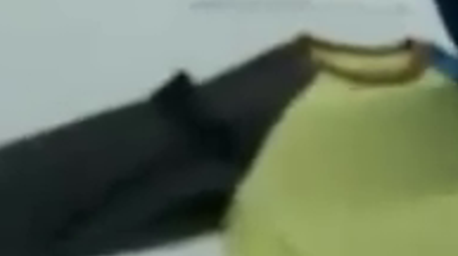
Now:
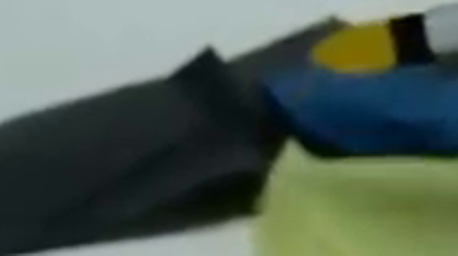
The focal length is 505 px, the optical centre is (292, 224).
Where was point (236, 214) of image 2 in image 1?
[206, 230]
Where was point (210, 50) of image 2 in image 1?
[183, 75]
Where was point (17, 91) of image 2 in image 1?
[4, 119]
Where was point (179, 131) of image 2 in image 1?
[155, 153]
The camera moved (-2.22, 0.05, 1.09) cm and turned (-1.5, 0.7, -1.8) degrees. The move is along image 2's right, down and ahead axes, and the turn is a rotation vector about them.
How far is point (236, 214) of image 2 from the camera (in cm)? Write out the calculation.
Same point in image 1: (206, 230)
Lens distortion: small
With the camera's turn undone = (206, 230) rotated by (1.5, -0.7, 1.8) degrees = (200, 214)
Shift in x = 200 - 236 = -36 px
Pixels from centre = 200 - 292 = -92 px
Depth = (focal length * move right - pixels from centre * move ahead) / shift = (505 * (-2.22) - (-92) * 1.09) / (-36) = (-1121.1 - (-100.28)) / (-36) = -1020.82 / (-36) = 28.4 cm
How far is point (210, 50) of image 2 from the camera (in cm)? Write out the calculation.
Same point in image 1: (183, 75)
Lens distortion: too large to triangulate
Estimated depth ~ 35.1 cm
